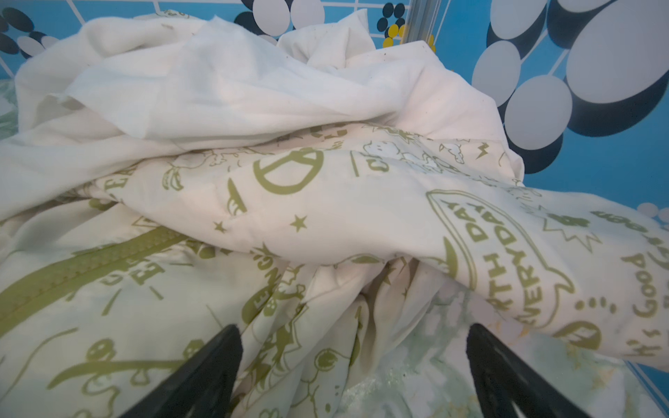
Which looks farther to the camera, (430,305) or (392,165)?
(430,305)

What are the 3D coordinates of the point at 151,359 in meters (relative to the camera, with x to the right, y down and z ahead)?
(-0.074, 0.054, 0.086)

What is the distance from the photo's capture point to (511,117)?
1.013ft

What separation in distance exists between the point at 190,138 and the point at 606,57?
0.348 metres

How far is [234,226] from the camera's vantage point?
0.101 metres

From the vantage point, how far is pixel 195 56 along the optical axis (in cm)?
12.0

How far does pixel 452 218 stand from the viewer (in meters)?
0.095

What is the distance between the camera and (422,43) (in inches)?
11.35

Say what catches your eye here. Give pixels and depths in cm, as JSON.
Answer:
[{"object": "olive strap", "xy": [90, 264], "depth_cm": 9.9}, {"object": "white cloth", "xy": [217, 83], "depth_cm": 12.3}]

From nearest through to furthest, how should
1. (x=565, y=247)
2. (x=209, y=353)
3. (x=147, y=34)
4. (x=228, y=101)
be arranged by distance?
(x=209, y=353)
(x=565, y=247)
(x=228, y=101)
(x=147, y=34)

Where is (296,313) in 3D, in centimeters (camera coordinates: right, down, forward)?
(-2.7, 5.2, 11.5)

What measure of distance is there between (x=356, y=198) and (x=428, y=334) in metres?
0.136

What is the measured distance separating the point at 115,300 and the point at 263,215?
0.211 feet

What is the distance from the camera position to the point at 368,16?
413mm

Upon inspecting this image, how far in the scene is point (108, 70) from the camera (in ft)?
0.413

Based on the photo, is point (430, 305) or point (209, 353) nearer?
point (209, 353)

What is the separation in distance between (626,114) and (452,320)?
0.771ft

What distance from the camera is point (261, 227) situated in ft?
0.325
